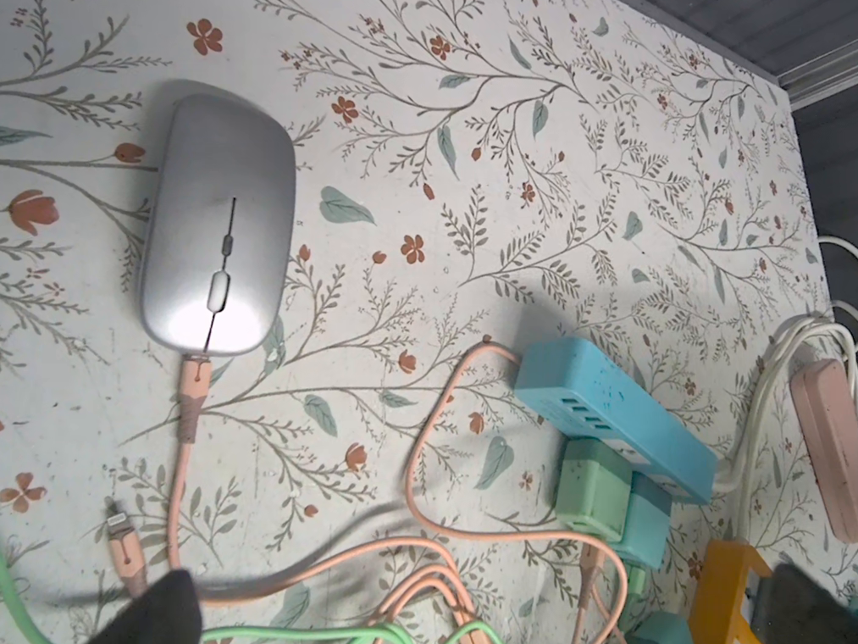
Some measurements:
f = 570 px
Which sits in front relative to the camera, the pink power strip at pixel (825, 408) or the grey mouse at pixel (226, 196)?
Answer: The grey mouse.
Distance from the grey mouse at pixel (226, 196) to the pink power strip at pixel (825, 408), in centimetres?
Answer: 57.4 cm.
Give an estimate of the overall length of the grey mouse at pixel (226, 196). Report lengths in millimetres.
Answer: 109 mm.
